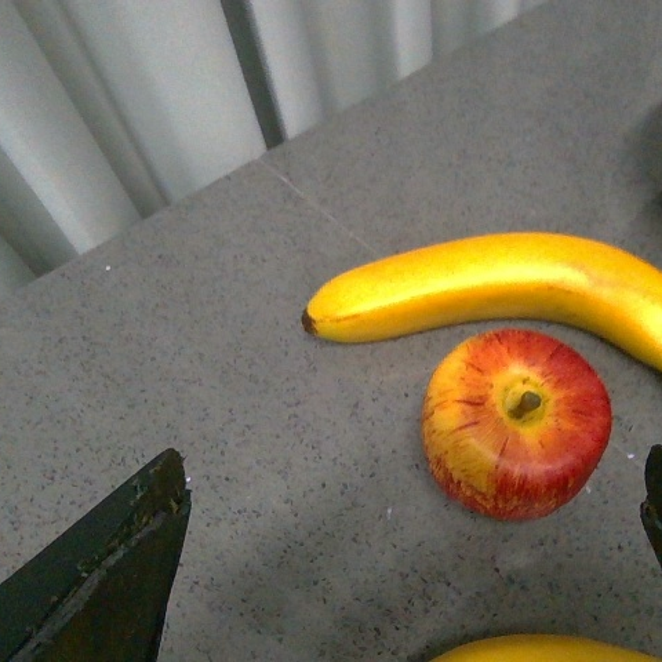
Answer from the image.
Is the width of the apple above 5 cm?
Yes

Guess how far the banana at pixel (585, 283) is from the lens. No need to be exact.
25 cm

